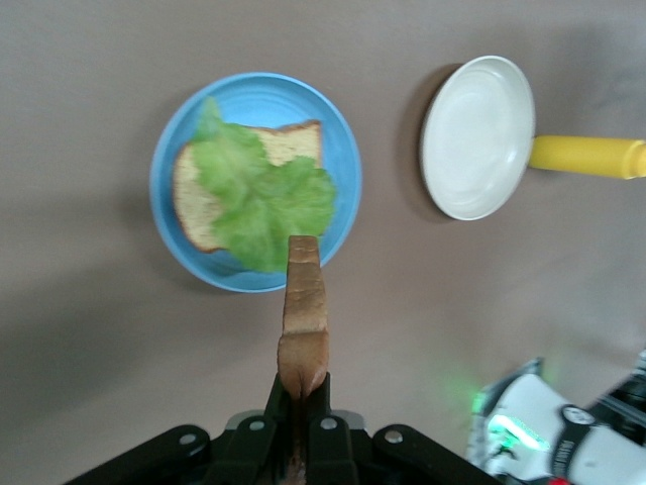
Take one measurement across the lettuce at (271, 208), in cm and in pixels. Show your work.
Actual size ≈ 13.2 cm
Edge pixels: (195, 162), (317, 236)
Size in pixels = √((317 − 195)² + (236 − 162)²) = 143 px
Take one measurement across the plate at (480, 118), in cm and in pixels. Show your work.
Actual size ≈ 20.2 cm
Edge pixels: (463, 220), (490, 55)
Size in pixels = √((490 − 463)² + (220 − 55)²) = 167 px
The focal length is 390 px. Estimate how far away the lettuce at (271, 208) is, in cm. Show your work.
Distance from the camera = focal length × actual size / size in pixels = 390 × 13.2 / 143 = 36.0 cm
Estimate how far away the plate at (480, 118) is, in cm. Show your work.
Distance from the camera = focal length × actual size / size in pixels = 390 × 20.2 / 167 = 47.2 cm
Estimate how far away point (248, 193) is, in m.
0.347
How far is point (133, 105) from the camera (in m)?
0.307
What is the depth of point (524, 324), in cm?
73.6
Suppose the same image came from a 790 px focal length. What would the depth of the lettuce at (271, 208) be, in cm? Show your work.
Distance from the camera = focal length × actual size / size in pixels = 790 × 13.2 / 143 = 72.9 cm
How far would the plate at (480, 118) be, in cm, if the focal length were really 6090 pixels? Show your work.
Distance from the camera = focal length × actual size / size in pixels = 6090 × 20.2 / 167 = 736.6 cm
